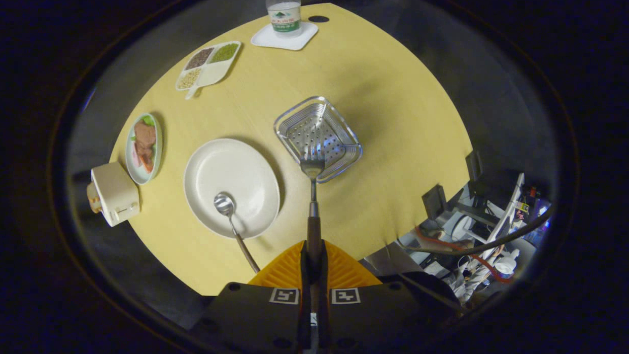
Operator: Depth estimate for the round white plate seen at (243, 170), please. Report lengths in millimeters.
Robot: 279 millimetres
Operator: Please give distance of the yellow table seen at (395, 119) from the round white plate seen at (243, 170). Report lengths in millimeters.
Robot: 308 millimetres
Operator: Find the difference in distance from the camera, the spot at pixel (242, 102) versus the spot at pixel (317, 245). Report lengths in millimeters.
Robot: 154 millimetres
